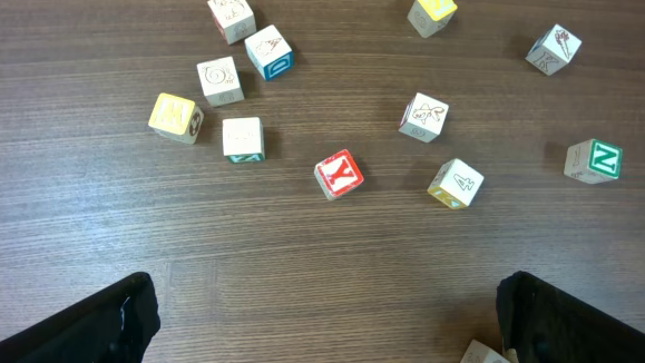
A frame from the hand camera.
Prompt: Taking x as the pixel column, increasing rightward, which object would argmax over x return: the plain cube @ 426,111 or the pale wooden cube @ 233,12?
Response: The plain cube.

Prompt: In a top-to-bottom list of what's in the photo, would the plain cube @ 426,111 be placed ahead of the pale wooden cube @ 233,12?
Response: No.

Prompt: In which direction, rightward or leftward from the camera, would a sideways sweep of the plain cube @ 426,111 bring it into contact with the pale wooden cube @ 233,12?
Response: Leftward.

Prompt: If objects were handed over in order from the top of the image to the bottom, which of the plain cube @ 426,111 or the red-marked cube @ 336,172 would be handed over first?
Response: The plain cube.

